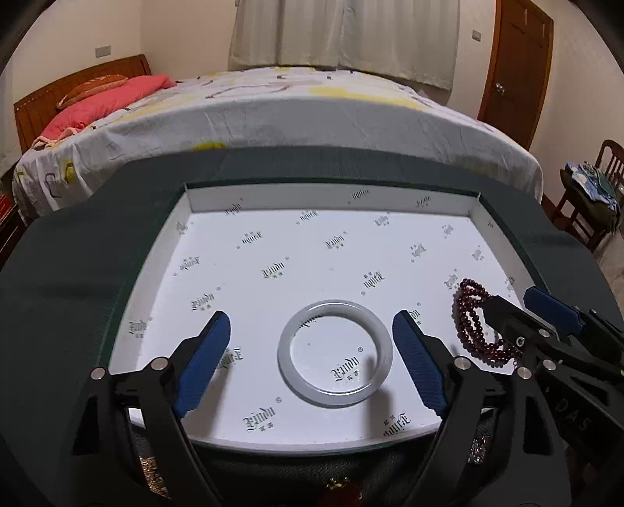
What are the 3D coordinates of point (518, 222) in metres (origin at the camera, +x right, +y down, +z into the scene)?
(0.318, -0.045, 0.268)

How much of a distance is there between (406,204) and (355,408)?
0.20 meters

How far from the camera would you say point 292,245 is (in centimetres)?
20.1

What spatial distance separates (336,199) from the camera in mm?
230

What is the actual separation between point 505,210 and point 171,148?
0.65m

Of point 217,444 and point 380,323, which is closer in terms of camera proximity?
point 217,444

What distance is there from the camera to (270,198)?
0.741 ft

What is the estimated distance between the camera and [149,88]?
34.59 inches

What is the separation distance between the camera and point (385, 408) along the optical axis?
113mm

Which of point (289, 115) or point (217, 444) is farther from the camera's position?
point (289, 115)

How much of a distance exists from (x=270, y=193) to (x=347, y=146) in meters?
0.26

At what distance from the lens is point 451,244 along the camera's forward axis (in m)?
0.21

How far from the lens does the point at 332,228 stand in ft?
0.71

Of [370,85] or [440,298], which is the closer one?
[440,298]

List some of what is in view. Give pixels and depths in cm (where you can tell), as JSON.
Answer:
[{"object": "white bangle", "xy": [334, 354]}, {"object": "shallow box", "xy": [332, 197], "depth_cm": 22.8}]

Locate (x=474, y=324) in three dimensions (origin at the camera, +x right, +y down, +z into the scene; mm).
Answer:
(120, 54, 142)

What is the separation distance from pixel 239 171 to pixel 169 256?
190 millimetres

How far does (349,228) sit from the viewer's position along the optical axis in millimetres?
219
